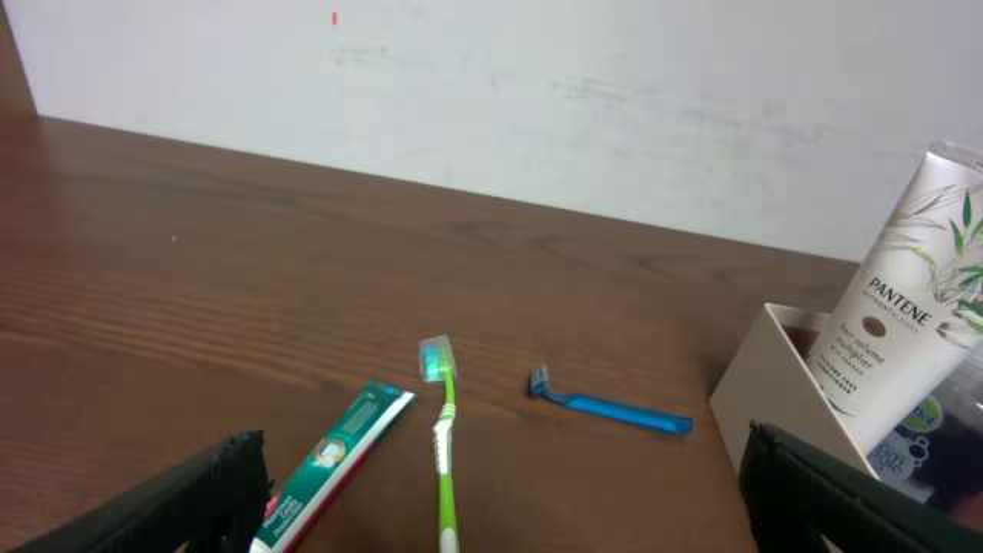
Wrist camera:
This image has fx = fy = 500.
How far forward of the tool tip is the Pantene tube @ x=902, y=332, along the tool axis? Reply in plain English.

The along-axis distance from the fingertips to the Pantene tube @ x=902, y=332 works out to 122 millimetres.

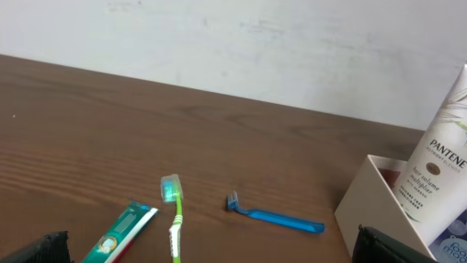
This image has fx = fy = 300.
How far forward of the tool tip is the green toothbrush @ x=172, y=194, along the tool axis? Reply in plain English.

The along-axis distance from the fingertips to the green toothbrush @ x=172, y=194 works out to 200 millimetres.

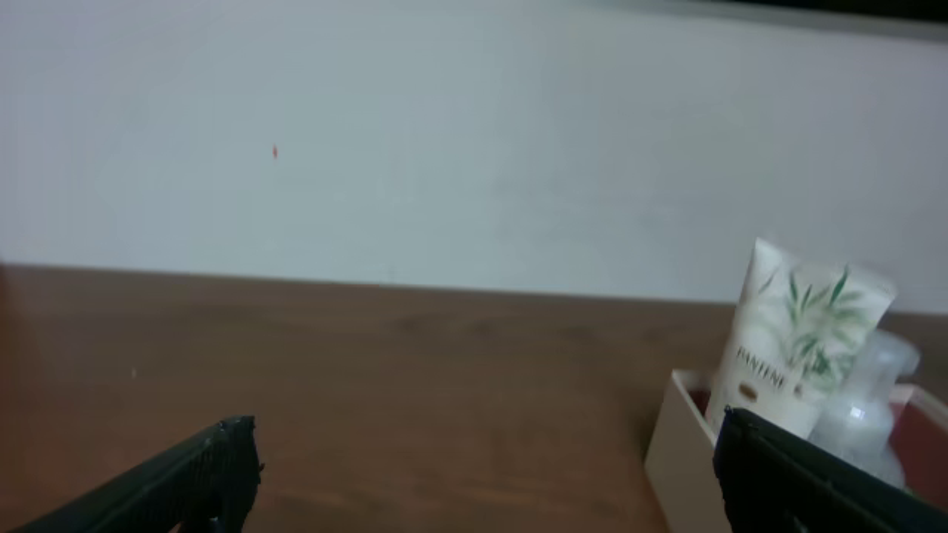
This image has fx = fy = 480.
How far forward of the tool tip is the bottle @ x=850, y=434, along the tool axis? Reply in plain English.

The along-axis distance from the fingertips to the bottle @ x=850, y=434 works out to 125 millimetres.

